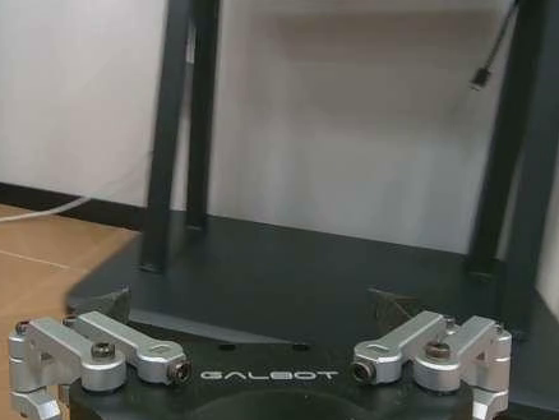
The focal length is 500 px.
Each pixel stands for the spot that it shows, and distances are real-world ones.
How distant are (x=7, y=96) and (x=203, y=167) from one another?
583 mm

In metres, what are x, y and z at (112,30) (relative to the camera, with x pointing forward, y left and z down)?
(1.028, 0.361, -0.391)

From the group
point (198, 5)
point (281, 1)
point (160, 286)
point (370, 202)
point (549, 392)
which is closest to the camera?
point (549, 392)

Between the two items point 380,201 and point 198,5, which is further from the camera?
point 380,201

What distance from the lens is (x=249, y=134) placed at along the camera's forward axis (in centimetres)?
103.8

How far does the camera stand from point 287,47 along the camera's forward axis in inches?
38.24

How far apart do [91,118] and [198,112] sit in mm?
348

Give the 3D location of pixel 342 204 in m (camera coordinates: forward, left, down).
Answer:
(1.042, -0.125, -0.012)

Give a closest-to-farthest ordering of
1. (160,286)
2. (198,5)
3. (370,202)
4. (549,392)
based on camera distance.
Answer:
(549,392)
(160,286)
(198,5)
(370,202)

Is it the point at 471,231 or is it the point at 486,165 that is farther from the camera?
the point at 471,231

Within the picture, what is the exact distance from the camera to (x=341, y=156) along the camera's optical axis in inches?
39.93

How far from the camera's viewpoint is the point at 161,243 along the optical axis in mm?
769

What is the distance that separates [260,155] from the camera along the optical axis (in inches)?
41.13

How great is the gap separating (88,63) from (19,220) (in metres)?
0.41

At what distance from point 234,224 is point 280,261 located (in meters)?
0.18

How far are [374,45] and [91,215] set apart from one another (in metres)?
0.74

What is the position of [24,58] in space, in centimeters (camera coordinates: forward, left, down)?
(109.0, 59.5, -35.6)

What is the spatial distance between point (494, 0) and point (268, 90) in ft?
1.41

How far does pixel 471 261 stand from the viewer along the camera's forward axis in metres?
0.91

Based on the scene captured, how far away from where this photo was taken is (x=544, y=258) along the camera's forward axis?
2.849ft

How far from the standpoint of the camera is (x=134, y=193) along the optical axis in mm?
1129

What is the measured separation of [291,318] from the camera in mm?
702

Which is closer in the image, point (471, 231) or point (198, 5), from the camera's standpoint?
point (198, 5)
